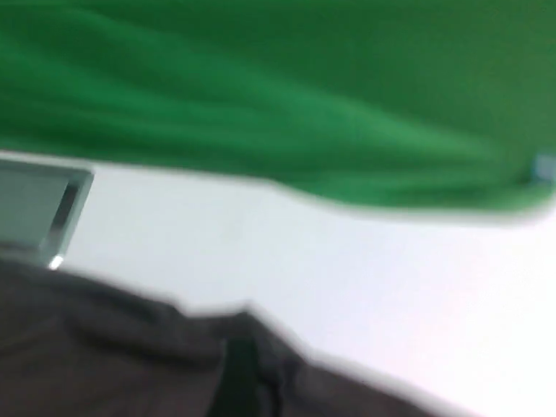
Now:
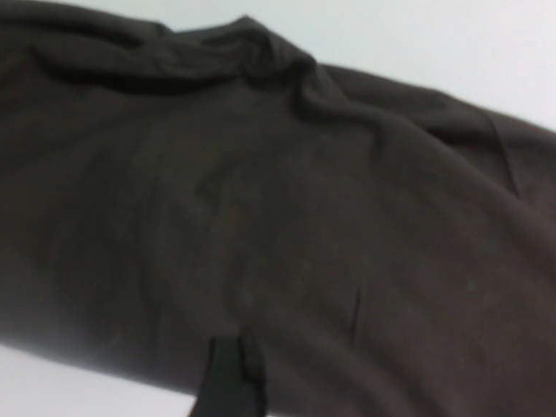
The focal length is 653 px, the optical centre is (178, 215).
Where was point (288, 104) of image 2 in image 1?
[281, 393]
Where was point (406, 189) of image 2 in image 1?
out of view
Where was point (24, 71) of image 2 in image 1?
[54, 334]
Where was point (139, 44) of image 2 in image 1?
[155, 322]
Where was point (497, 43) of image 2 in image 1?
[458, 358]
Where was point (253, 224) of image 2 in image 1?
out of view
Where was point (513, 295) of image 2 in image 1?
out of view
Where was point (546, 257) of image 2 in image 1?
out of view
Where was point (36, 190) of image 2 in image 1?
out of view
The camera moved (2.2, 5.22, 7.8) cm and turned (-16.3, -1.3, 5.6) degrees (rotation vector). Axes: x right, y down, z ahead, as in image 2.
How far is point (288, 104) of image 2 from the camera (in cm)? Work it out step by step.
Same point in image 1: (281, 393)
Lens distortion: small
Without the rotation = (281, 393) rotated by (16.3, 1.3, -5.6) degrees = (300, 192)
Parallax in y = 192 - 104 = 88 px
Pixels from centre = 192 - 215 = -23 px
Depth = (focal length × move down - pixels from centre × move ahead) / parallax = (653 × 5.22 - (-23) × 7.8) / 88 = (3408.66 - (-179.4)) / 88 = 3588.06 / 88 = 40.8 cm
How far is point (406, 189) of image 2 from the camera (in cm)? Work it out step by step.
Same point in image 1: out of view, so can't triangulate
Estimated depth ≈ 38.0 cm
